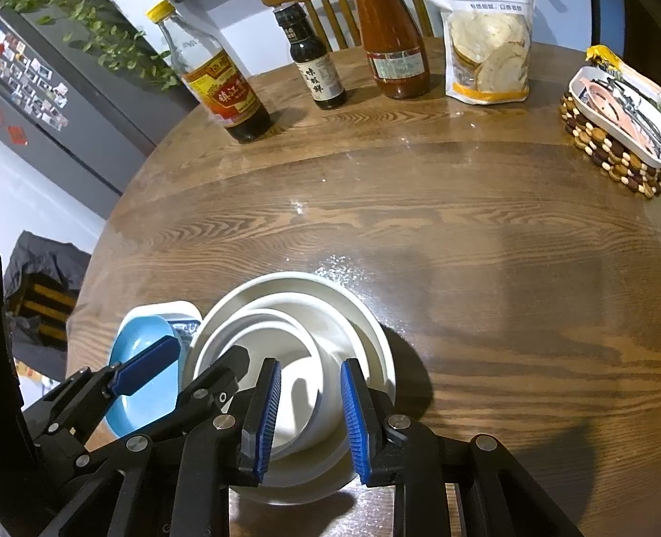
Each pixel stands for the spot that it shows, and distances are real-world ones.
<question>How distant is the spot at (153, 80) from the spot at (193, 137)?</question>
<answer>36.3 inches</answer>
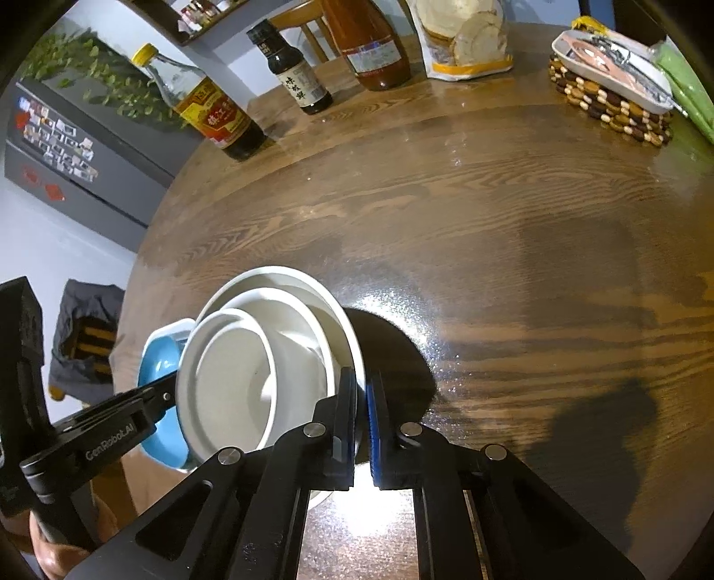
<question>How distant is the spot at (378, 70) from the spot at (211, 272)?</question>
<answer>12.0 inches</answer>
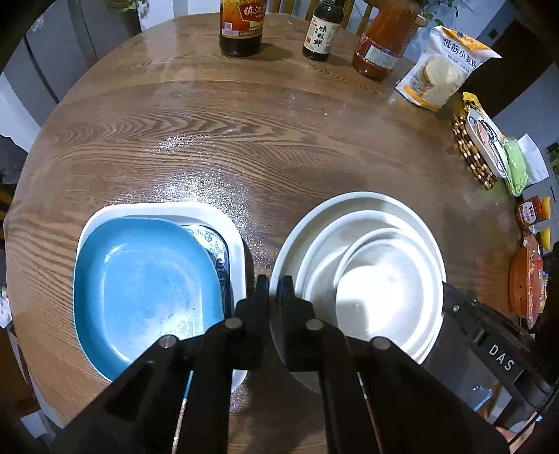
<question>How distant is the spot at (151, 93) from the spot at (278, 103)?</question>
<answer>6.7 inches</answer>
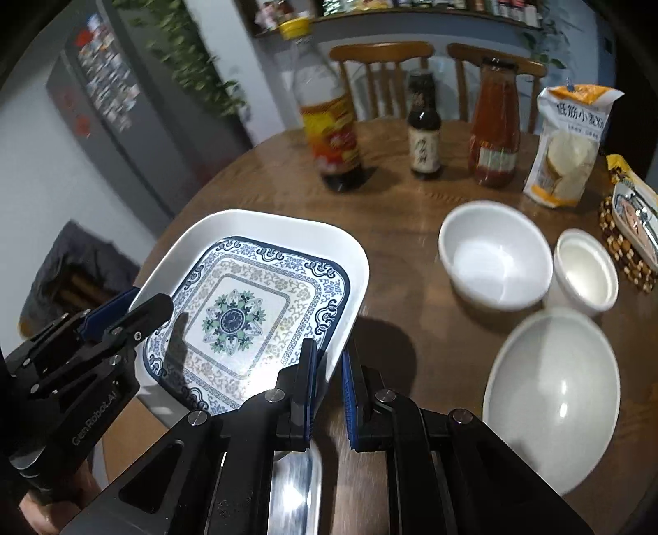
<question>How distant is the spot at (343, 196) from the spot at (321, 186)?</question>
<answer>1.9 inches</answer>
